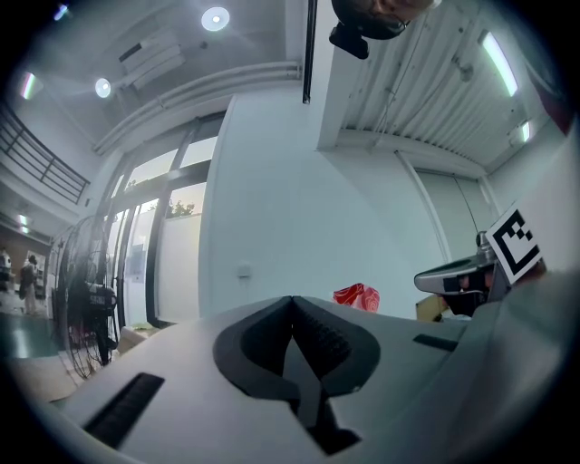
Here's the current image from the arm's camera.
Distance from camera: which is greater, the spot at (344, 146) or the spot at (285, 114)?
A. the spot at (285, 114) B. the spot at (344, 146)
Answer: A
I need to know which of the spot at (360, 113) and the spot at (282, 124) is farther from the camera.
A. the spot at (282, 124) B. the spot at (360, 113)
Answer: A
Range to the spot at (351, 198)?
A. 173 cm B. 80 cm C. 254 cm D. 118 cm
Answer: D
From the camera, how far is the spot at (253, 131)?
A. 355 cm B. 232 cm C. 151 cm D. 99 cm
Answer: C
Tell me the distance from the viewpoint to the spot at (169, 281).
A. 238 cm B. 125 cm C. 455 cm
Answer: B
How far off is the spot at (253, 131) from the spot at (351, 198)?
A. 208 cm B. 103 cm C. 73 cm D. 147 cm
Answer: D
